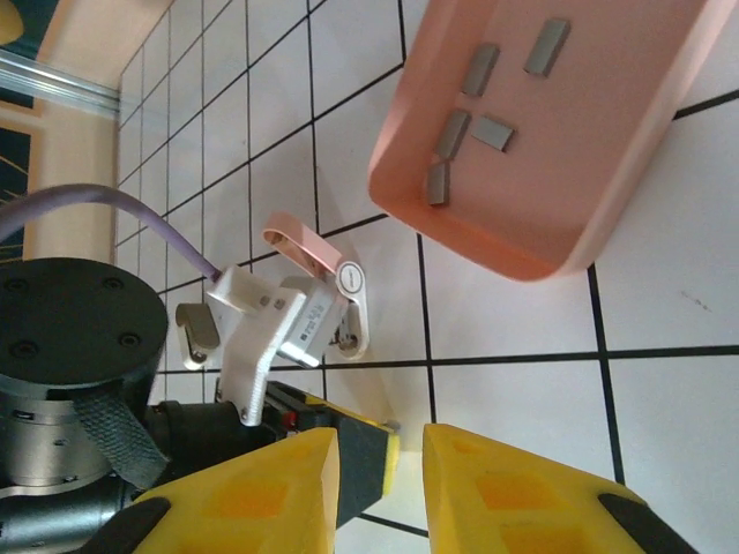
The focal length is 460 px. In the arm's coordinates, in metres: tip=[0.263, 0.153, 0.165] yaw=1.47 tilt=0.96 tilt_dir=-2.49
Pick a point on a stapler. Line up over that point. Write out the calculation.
Stapler: pixel (352, 294)
Going straight down, the gripper lands at: (624, 398)
Offset right in the picture ≈ -0.156 m
Offset up in the picture ≈ 0.064 m
Picture right, in the arm's axes = (cos(yaw), sin(yaw)) = (cos(1.47), sin(1.47)) = (0.101, 0.995)
Picture up, in the arm's axes = (-sin(yaw), cos(yaw)) = (-0.995, 0.101)
Move = offset right × picture right + offset up × picture up = -0.156 × (0.101, 0.995) + 0.064 × (-0.995, 0.101) = (-0.079, -0.149) m
Target = tip + move = (0.263, 0.153) + (-0.079, -0.149) = (0.184, 0.004) m
Distance to move = √((-0.079)² + (-0.149)²) = 0.169 m
Lined up before moving (within 0.02 m)? 0.169 ≥ 0.02, so no
